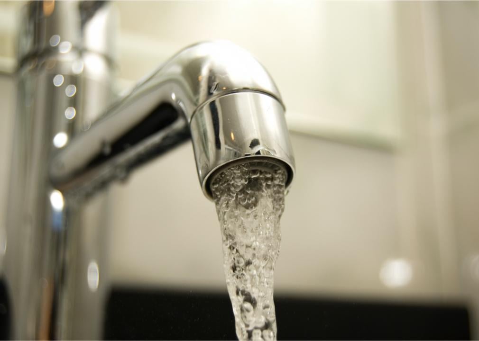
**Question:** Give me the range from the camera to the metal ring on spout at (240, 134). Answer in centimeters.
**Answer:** 22.0

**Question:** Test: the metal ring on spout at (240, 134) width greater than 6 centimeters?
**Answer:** No.

